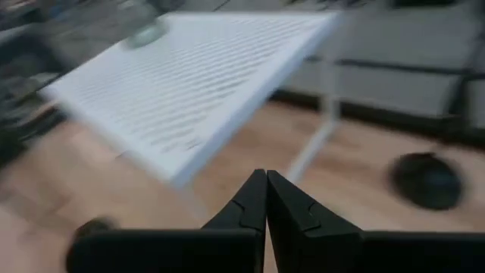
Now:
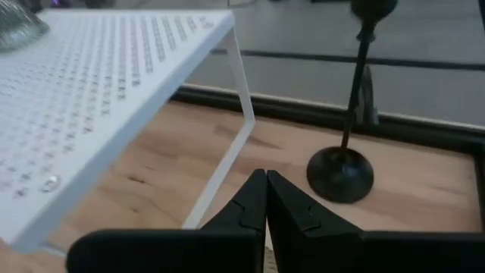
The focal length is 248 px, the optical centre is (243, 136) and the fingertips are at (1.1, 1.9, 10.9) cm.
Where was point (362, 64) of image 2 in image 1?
[465, 76]
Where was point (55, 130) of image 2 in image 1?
[184, 109]
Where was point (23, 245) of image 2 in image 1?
[177, 181]
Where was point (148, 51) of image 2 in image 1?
[252, 52]
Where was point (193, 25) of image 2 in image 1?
[295, 27]
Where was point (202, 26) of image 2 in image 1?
[302, 28]
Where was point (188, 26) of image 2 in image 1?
[290, 28]
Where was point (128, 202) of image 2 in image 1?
[219, 181]
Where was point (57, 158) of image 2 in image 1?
[196, 125]
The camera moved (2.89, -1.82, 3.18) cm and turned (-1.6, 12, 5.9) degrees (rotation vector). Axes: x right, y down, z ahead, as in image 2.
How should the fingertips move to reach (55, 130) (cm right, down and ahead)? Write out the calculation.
Match in image 1: (184, 109)
Lens distortion: small
With the camera's turn undone = (184, 109) rotated by (1.6, -12, -5.9) degrees = (122, 109)
Shift in x = 122 − 55 = 67 px
Pixels from centre = 122 − 243 = -121 px
Depth = (focal length × move right − pixels from centre × move ahead) ÷ shift = (248 × 2.89 − (-121) × 3.18) ÷ 67 = (716.72 − (-384.78)) ÷ 67 = 1101.5 ÷ 67 = 16.4 cm
Right of the camera ≈ -12.6 cm
Down from the camera ≈ -0.4 cm
From the fingertips = (right, down, depth) − fingertips = (-12.6, -0.4, 16.4) − (1.1, 1.9, 10.9) = (-13.7, -2.3, 5.5) cm
Between the fingers? no
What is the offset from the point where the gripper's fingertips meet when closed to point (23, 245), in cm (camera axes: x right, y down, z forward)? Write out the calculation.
Match in image 1: (177, 181)
Lens distortion: small
With the camera's turn undone = (177, 181) rotated by (1.6, -12, -5.9) degrees = (123, 187)
Shift in x = 123 − 23 = 100 px
Pixels from centre = 123 − 243 = -120 px
Depth = (focal length × move right − pixels from centre × move ahead) ÷ shift = (248 × 2.89 − (-120) × 3.18) ÷ 100 = (716.72 − (-381.6)) ÷ 100 = 1098.32 ÷ 100 = 11.0 cm
Right of the camera ≈ -9.9 cm
Down from the camera ≈ 4.9 cm
From the fingertips = (right, down, depth) − fingertips = (-9.9, 4.9, 11.0) − (1.1, 1.9, 10.9) = (-11.0, 3.0, 0.1) cm
Between the fingers? no
